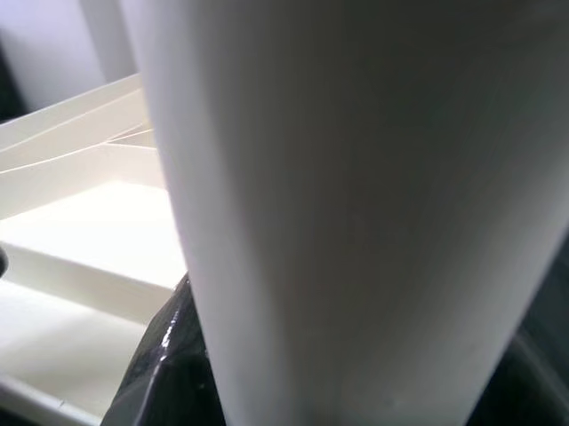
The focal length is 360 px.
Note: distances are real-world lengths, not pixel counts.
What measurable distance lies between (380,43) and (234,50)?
18mm

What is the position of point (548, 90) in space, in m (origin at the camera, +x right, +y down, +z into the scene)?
(0.034, -0.015, 0.046)

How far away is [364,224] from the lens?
0.050 metres

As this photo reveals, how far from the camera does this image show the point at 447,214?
51 millimetres

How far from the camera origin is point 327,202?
49 mm

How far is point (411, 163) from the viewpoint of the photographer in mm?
47

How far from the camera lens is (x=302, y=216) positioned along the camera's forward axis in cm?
5.0

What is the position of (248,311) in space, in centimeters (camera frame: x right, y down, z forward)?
(-0.6, 1.7, 5.8)

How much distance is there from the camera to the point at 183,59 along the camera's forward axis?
4.9 cm

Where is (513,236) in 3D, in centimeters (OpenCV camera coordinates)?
(3.5, 0.5, 5.5)

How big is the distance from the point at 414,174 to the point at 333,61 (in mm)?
18

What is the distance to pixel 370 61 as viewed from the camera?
0.043 metres

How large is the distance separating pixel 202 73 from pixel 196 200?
0.019 meters

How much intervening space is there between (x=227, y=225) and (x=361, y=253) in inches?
0.80

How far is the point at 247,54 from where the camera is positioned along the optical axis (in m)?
0.045

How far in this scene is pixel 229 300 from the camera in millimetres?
59

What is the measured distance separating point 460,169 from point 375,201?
0.48 inches

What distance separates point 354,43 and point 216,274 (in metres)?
0.040
